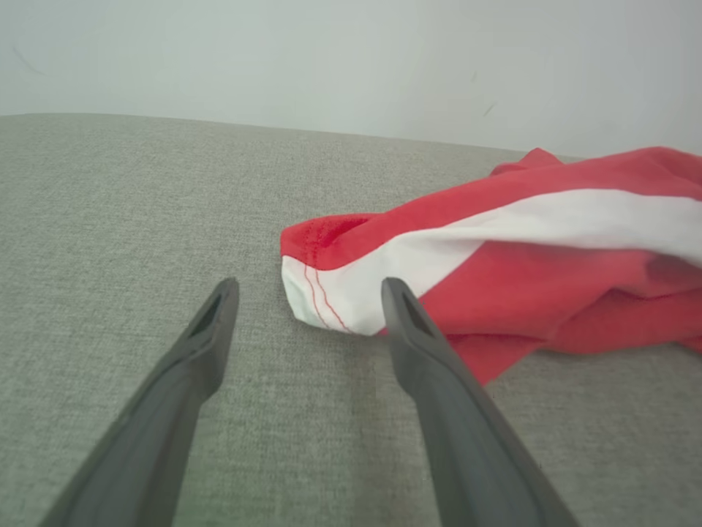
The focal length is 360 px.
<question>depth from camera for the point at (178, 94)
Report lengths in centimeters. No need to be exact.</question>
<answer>44 cm.</answer>
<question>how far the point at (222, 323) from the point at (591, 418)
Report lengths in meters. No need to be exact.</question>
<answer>0.14 m.</answer>
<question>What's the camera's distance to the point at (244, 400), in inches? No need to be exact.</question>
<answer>5 in.</answer>
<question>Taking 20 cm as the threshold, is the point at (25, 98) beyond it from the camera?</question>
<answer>Yes.</answer>
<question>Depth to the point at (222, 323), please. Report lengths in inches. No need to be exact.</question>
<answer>3 in.</answer>
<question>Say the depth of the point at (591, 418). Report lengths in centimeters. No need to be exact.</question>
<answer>13 cm.</answer>
